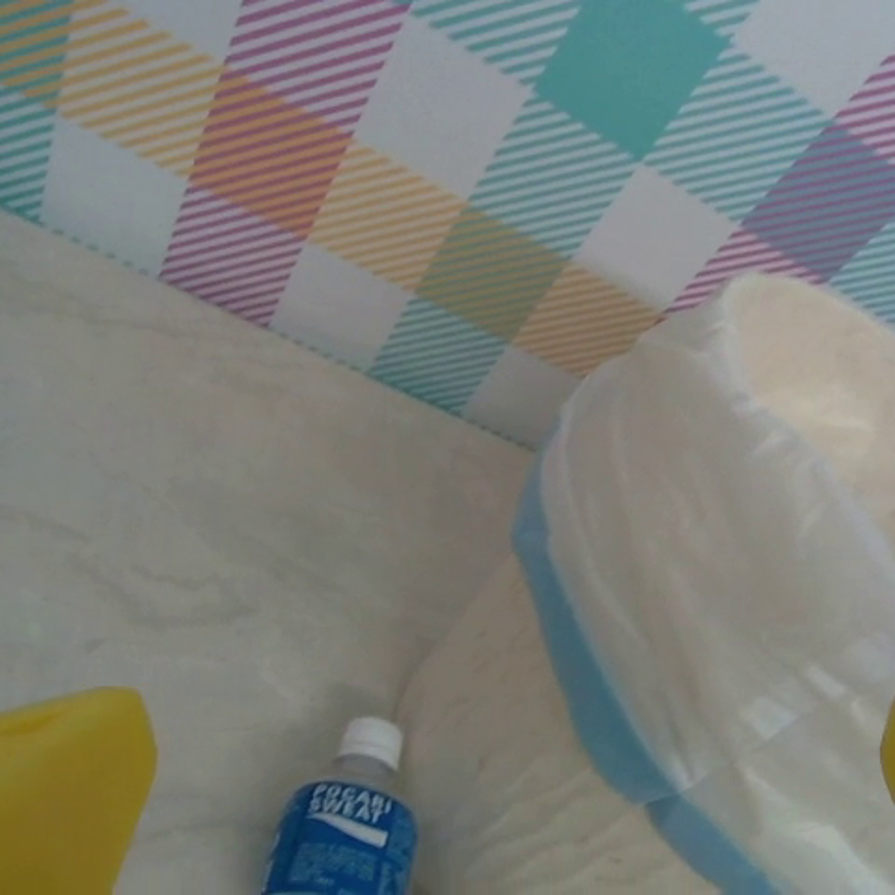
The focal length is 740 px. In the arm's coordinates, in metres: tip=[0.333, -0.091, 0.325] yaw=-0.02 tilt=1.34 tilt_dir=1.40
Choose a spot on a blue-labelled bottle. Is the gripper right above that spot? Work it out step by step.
Blue-labelled bottle: at (345, 828)
Spot straight below the gripper: below the image
Gap right in the image ≈ 0.066 m
Gap up in the image ≈ 0.079 m
Image right, in the arm's axes = (cos(yaw), sin(yaw)) = (cos(-0.02), sin(-0.02)) = (1.000, -0.020)
Image up, in the arm's axes = (-sin(yaw), cos(yaw)) = (0.020, 1.000)
Move = gap right × image right + gap up × image up = 0.066 × (1.000, -0.020) + 0.079 × (0.020, 1.000) = (0.068, 0.078) m
Target = tip + move = (0.333, -0.091) + (0.068, 0.078) = (0.401, -0.013) m
Distance to move = √(0.068² + 0.078²) = 0.103 m
Lined up (within 0.02 m)? 0.103 ≥ 0.02, so no
